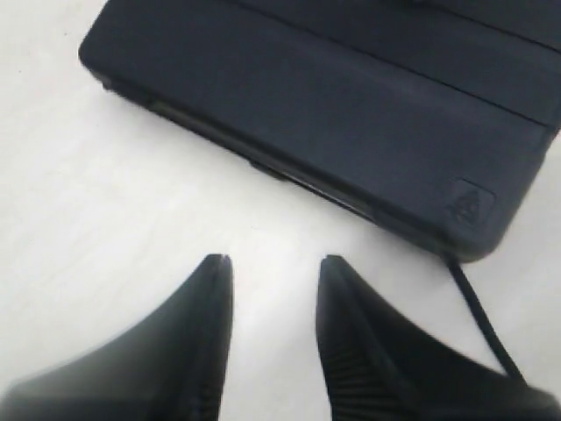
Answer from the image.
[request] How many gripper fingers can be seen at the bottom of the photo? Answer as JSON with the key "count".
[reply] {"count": 2}
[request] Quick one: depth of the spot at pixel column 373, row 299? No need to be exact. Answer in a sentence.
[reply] In this image, the depth of the spot at pixel column 373, row 299 is roughly 9 cm.
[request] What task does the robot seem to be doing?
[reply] Possibly reaching toward a dark case
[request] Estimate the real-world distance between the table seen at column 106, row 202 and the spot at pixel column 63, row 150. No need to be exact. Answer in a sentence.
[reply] The distance separating the table seen at column 106, row 202 and the spot at pixel column 63, row 150 is roughly 5 cm.
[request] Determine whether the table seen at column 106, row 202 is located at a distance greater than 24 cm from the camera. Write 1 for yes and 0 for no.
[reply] 1
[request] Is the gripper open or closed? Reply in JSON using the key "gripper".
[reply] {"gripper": "open"}
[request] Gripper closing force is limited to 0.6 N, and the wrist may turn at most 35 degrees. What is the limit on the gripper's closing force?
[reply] 0.6 N
